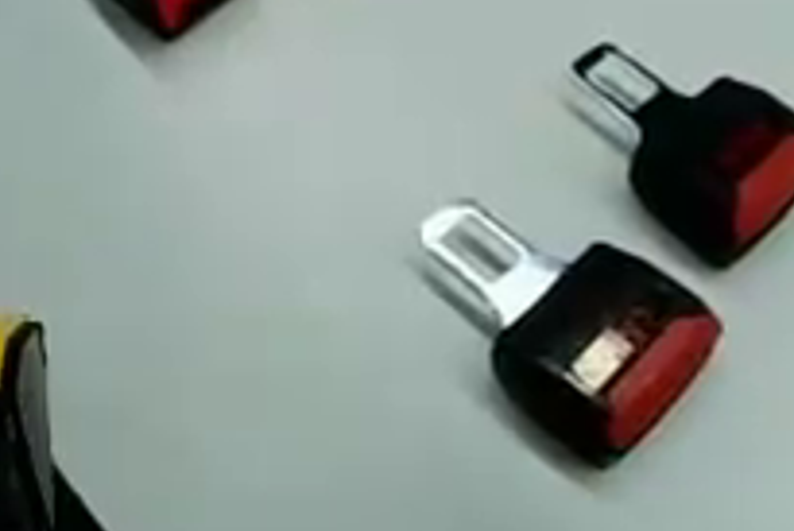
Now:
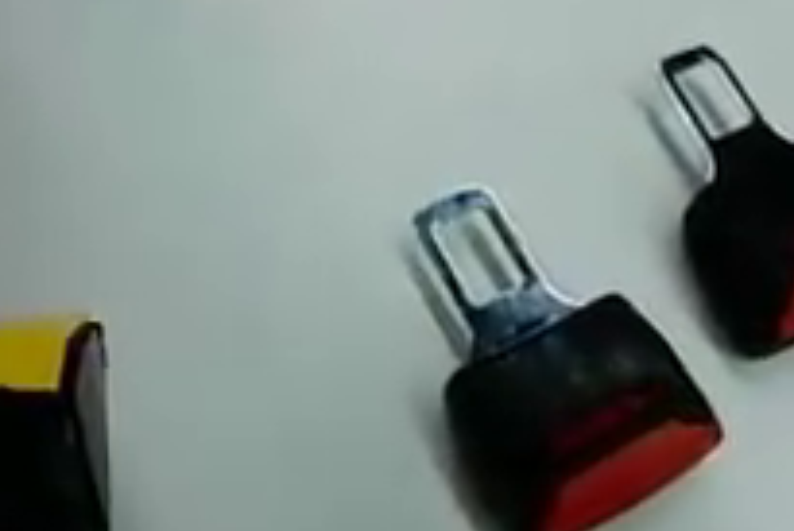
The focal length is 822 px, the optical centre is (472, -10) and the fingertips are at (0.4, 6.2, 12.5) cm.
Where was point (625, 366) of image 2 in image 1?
[633, 296]
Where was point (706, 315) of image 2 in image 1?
[673, 243]
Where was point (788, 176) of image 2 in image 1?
[699, 123]
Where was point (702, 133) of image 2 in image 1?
[622, 110]
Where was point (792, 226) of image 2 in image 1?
[716, 149]
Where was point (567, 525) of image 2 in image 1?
[629, 434]
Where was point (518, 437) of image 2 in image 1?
[565, 378]
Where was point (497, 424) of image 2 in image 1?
[543, 373]
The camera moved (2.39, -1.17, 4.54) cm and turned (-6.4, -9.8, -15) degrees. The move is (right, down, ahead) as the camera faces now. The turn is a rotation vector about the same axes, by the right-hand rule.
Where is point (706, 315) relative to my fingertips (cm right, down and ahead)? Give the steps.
Match in image 1: (673, 243)
Lens distortion: too large to triangulate
Depth ≈ 19.2 cm
Right of the camera ≈ 6.0 cm
Down from the camera ≈ 8.3 cm
Offset = (right, down, depth) - fingertips = (6.0, 8.3, 19.2) - (0.4, 6.2, 12.5) = (5.6, 2.1, 6.7) cm
Would closing now pinch that exact spot? no
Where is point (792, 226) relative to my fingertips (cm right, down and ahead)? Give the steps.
Match in image 1: (716, 149)
Lens distortion: too large to triangulate
Depth ≈ 18.2 cm
Right of the camera ≈ 7.7 cm
Down from the camera ≈ 5.7 cm
Offset = (right, down, depth) - fingertips = (7.7, 5.7, 18.2) - (0.4, 6.2, 12.5) = (7.3, -0.5, 5.7) cm
Would closing now pinch that exact spot? no
